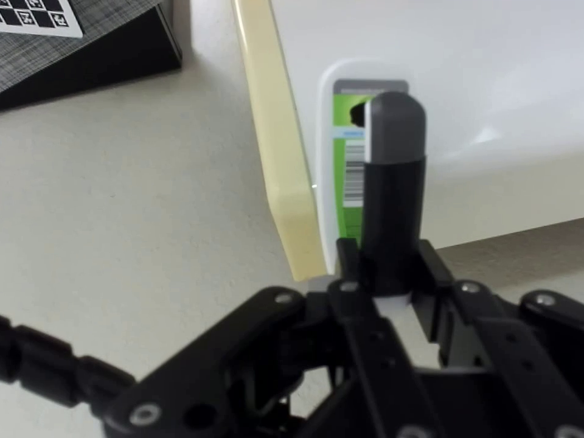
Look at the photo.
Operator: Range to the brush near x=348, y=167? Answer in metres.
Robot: 0.169 m.
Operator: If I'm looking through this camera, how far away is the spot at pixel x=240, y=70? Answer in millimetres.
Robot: 612 mm.
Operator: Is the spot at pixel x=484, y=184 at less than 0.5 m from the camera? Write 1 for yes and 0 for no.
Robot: 1
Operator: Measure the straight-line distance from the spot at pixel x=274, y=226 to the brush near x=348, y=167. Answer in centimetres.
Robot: 30.2 cm.
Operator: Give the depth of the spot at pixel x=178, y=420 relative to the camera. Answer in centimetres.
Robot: 8.1 cm.
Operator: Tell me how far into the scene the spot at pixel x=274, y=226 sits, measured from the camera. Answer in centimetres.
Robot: 46.7 cm.
